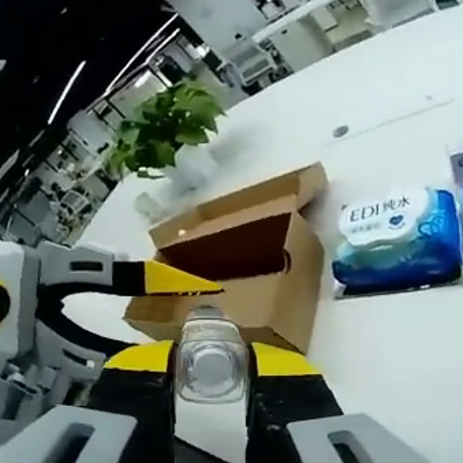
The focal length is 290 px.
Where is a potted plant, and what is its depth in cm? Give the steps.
Position in the image: (175, 122)
Endpoints: (125, 120), (206, 140)
Size in pixels = √((206 - 125)² + (140 - 120)²) = 83 px
Physical size ≈ 22.7 cm
Distance from the camera = focal length × physical size / size in pixels = 290 × 22.7 / 83 = 79.3 cm
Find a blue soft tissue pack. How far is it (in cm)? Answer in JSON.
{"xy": [403, 238], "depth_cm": 23.2}
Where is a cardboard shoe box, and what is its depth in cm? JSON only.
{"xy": [245, 241], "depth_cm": 41.7}
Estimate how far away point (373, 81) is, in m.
0.587
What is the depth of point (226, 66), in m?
3.343
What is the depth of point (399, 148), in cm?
39.7
